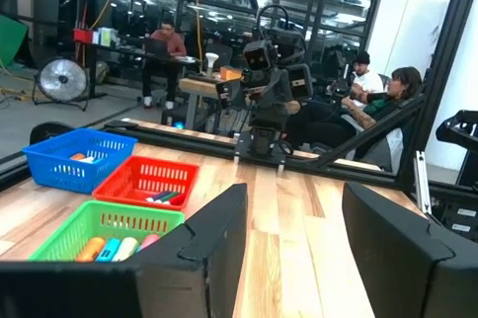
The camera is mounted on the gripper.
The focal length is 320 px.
Prompt: How much more must the gripper move forward for its fingers to be level with the green basket seen at (105,219)?
Response: 21.7 cm

Prompt: How far is the marker seen at (110,250) from the end effector fingertips?
Response: 31.5 cm

Prompt: Looking at the image, does the green basket seen at (105,219) sit to the right of the end effector?
Response: No

Prompt: Give the vertical distance between the gripper's pointing direction and the green basket seen at (105,219) in the hand-mounted camera view.
Response: 15.2 cm down

